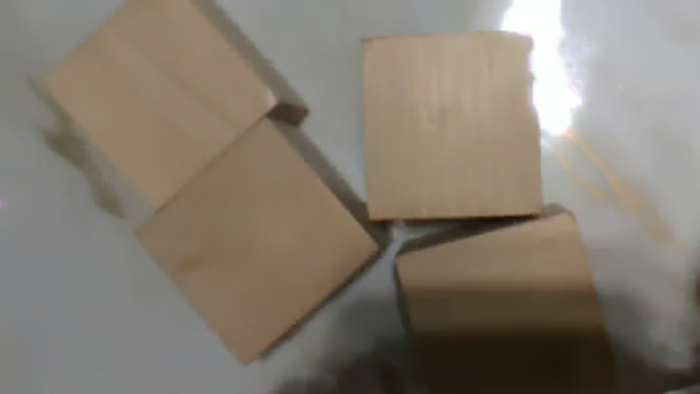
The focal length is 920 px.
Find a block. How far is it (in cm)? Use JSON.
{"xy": [452, 145], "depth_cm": 24.8}
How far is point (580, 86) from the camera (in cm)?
29.5
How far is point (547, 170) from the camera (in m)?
0.29
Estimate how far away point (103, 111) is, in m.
0.26
